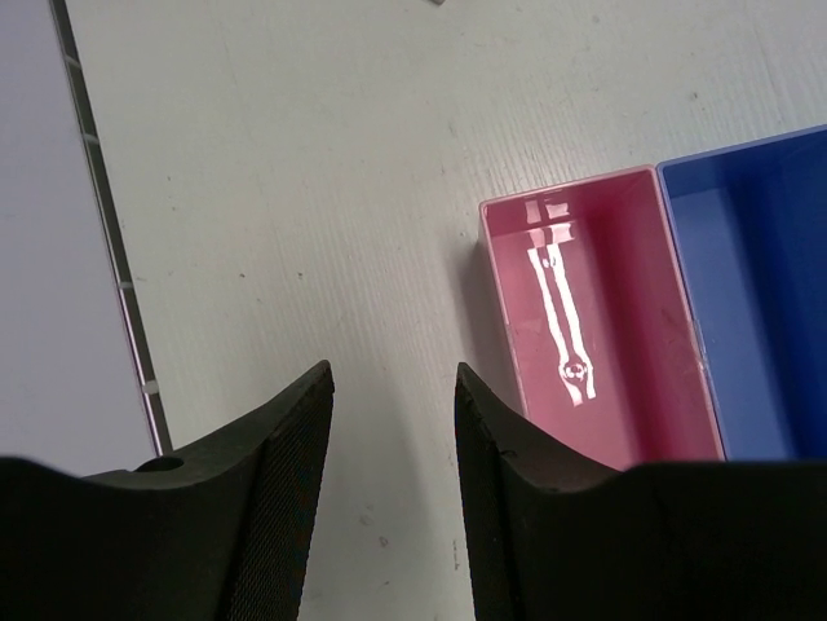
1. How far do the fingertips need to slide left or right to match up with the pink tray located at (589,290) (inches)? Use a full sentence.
Measured left/right from the fingertips, the pink tray located at (589,290) sits 4.0in to the right.
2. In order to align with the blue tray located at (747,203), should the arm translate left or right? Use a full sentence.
With the gripper as reference, the blue tray located at (747,203) sits to the right.
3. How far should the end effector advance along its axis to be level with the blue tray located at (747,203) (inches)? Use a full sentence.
Only counting the approach direction, the blue tray located at (747,203) is forward of the fingertip plane by 5.2in.
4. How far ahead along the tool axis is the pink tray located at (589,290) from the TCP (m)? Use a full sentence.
To be level with the pink tray located at (589,290), the gripper must still advance 0.103m.
